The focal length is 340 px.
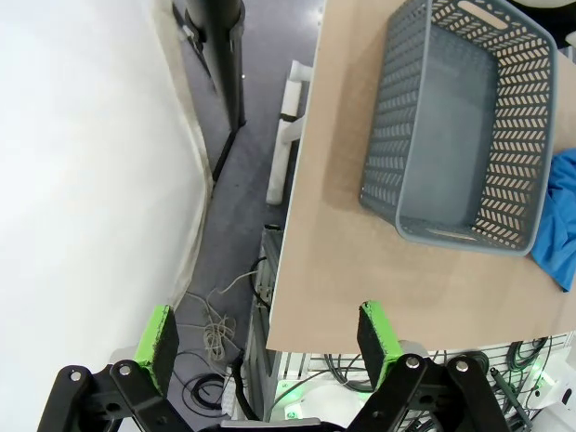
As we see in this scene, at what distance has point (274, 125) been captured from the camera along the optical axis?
1.262 metres

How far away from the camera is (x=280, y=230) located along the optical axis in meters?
1.238

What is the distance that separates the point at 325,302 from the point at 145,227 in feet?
1.243

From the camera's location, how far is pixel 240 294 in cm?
137.2

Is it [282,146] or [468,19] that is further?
[282,146]

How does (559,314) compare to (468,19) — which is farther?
(559,314)

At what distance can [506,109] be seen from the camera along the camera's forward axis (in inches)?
16.28

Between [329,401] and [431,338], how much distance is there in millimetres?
266

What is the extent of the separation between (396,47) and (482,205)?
10.49 inches

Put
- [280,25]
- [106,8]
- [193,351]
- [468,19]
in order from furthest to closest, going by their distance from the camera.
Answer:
[193,351] → [280,25] → [106,8] → [468,19]

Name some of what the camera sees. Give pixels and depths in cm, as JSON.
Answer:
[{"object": "grey basket", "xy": [474, 122], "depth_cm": 43.6}]

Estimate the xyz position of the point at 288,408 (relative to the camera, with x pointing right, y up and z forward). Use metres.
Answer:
(0.001, -0.401, 0.625)

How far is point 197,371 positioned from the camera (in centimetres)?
139.1

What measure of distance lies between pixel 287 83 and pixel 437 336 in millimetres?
1036

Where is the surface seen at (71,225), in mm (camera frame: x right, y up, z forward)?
(-271, -11, 361)

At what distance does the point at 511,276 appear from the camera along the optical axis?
1.673ft

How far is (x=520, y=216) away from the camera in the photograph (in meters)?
0.376

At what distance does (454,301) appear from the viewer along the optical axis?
0.494 m
